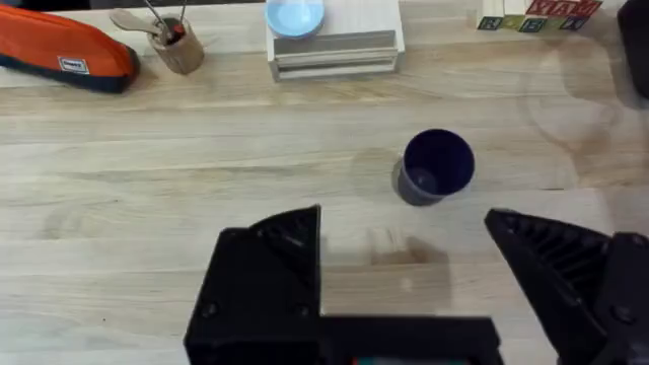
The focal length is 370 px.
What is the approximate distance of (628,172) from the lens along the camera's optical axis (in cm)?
49.2

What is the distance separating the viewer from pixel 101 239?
0.490 m

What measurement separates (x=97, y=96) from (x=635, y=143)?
0.763 metres

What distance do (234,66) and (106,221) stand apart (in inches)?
11.11

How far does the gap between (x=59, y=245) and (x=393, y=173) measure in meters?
0.457

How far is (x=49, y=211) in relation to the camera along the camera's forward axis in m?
0.502

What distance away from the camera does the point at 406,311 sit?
456 millimetres

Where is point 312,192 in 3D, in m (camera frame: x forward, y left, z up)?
(0.499, 0.012, -0.008)

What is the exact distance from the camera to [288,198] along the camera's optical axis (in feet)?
1.631

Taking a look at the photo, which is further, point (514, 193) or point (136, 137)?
point (136, 137)

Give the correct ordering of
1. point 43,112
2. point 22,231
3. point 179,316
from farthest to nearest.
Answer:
point 43,112
point 22,231
point 179,316

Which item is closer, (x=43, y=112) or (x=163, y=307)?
(x=163, y=307)

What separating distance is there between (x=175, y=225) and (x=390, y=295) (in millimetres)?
294

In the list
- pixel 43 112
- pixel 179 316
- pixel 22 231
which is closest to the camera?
pixel 179 316

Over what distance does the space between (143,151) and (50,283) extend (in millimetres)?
206

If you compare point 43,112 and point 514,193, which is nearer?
point 514,193

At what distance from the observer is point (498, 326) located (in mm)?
449

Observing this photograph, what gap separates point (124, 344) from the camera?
45.5 cm

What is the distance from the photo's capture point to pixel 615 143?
503 millimetres

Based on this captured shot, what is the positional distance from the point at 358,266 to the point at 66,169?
42.6 cm

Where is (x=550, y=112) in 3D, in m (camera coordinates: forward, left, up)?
(0.518, -0.321, 0.105)

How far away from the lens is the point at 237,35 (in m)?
0.566

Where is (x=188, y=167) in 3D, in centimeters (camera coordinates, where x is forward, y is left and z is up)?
(51.3, 18.5, 2.6)
